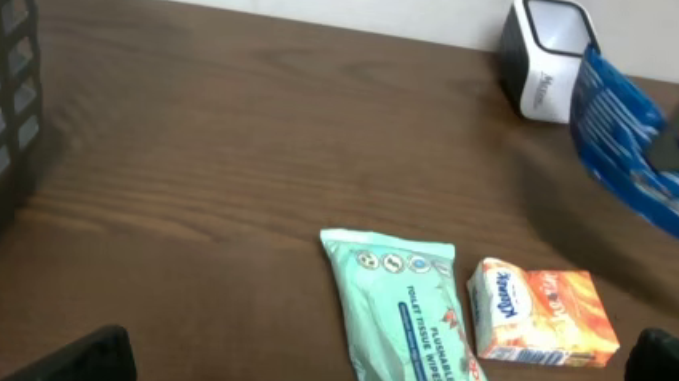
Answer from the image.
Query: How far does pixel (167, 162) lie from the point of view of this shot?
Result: It's 369mm away.
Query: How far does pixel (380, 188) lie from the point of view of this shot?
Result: It's 381mm away.
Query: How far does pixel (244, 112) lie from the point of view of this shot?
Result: It's 429mm away.
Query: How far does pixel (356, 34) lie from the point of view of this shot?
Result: It's 578mm away.
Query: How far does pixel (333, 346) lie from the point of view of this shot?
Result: It's 278mm away.
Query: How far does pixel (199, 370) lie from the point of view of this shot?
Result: It's 258mm away.
